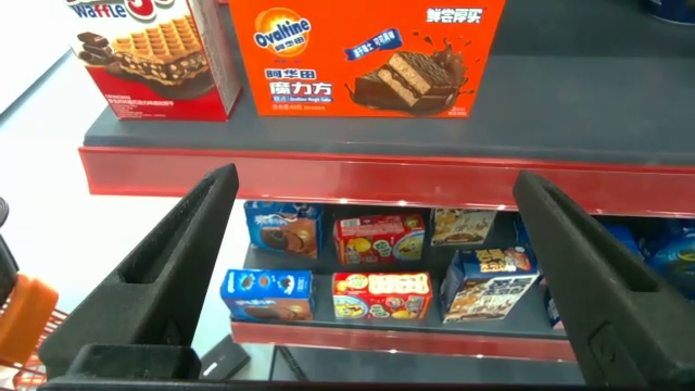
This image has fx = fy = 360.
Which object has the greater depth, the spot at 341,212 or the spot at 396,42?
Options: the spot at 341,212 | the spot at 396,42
the spot at 341,212

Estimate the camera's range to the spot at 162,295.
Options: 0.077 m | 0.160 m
0.077 m

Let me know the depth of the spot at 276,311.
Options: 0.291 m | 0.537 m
0.537 m

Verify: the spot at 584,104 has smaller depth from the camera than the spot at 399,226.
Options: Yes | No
Yes

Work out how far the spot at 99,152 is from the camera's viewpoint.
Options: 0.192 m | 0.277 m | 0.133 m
0.277 m

